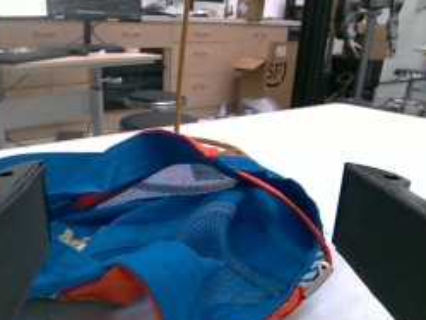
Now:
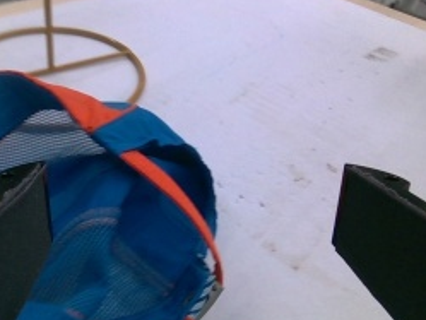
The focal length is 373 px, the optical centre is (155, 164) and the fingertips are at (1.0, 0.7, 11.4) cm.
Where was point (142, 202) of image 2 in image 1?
[252, 224]
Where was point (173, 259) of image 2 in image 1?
[283, 274]
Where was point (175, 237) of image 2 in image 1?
[284, 262]
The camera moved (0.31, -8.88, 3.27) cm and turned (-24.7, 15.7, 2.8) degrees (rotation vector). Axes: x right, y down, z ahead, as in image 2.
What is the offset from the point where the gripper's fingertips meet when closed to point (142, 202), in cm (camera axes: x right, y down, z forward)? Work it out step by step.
Same point in image 1: (252, 224)
Lens distortion: small
Without the rotation = (252, 224) rotated by (24.7, -15.7, -2.8) degrees = (146, 58)
Shift in y = 58 - 202 = -144 px
Pixels from centre = 58 - 164 = -106 px
Depth = (focal length × move down - pixels from centre × move ahead) / shift = (373 × (-8.88) - (-106) × 3.27) / (-144) = (-3312.24 - (-346.62)) / (-144) = -2965.62 / (-144) = 20.6 cm
Right of the camera = (x - centre x) × depth / focal length = (142 - 155) × 20.6 / 373 = -0.7 cm
Down from the camera = (y - centre y) × depth / focal length = (202 - 164) × 20.6 / 373 = 2.1 cm
From the fingertips = (right, down, depth) - fingertips = (-0.7, 2.1, 20.6) - (1.0, 0.7, 11.4) = (-1.7, 1.4, 9.2) cm
If I closed now, would that point be between the fingertips? no
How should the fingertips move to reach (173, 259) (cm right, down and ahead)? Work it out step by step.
Same point in image 1: (283, 274)
Lens distortion: small
Without the rotation = (283, 274) rotated by (24.7, -15.7, -2.8) degrees = (174, 104)
Shift in y = 104 - 259 = -155 px
Pixels from centre = 104 - 164 = -60 px
Depth = (focal length × move down - pixels from centre × move ahead) / shift = (373 × (-8.88) - (-60) × 3.27) / (-155) = (-3312.24 - (-196.2)) / (-155) = -3116.04 / (-155) = 20.1 cm
Right of the camera = (x - centre x) × depth / focal length = (173 - 155) × 20.1 / 373 = 1.0 cm
Down from the camera = (y - centre y) × depth / focal length = (259 - 164) × 20.1 / 373 = 5.1 cm
From the fingertips = (right, down, depth) - fingertips = (1.0, 5.1, 20.1) - (1.0, 0.7, 11.4) = (0.0, 4.4, 8.7) cm
If I closed now, would that point be between the fingertips? no
